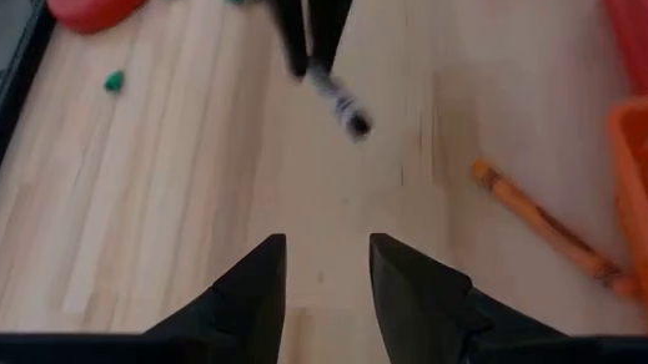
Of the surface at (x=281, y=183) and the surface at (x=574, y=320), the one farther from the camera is the surface at (x=281, y=183).
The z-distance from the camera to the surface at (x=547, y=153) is 20.5 cm.
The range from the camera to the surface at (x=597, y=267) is 17.5 cm.
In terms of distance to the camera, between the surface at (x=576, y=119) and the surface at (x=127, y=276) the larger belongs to the surface at (x=127, y=276).
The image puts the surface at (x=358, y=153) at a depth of 23.9 cm.
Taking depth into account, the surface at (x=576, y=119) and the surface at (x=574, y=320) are 9.7 cm apart.
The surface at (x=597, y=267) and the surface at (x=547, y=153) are 5.8 cm apart.
